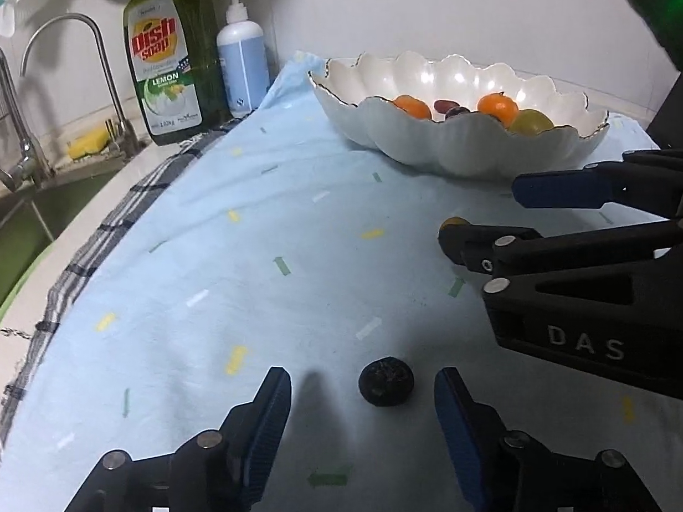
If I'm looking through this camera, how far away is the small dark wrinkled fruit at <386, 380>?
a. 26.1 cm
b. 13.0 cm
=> b. 13.0 cm
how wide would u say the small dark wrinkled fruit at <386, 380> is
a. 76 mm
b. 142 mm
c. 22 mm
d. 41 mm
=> c. 22 mm
